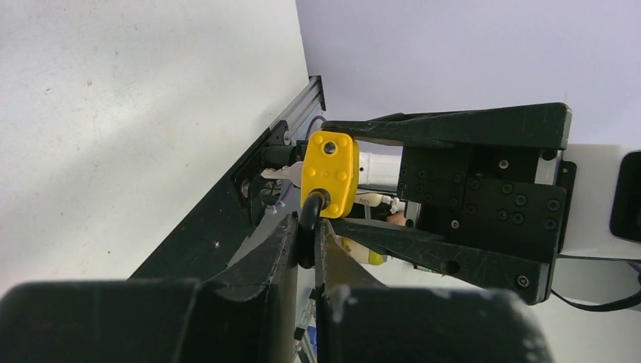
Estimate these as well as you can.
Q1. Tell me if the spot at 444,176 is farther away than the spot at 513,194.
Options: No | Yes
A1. Yes

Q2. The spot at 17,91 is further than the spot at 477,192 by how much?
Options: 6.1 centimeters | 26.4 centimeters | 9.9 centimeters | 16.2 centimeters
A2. 6.1 centimeters

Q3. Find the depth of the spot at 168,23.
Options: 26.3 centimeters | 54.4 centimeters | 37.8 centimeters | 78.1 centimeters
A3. 37.8 centimeters

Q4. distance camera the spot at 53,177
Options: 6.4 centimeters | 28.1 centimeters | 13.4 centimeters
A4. 28.1 centimeters

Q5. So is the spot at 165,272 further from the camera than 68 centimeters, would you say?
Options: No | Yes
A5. No

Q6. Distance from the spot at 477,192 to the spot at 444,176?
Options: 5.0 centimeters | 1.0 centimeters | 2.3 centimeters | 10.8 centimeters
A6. 2.3 centimeters

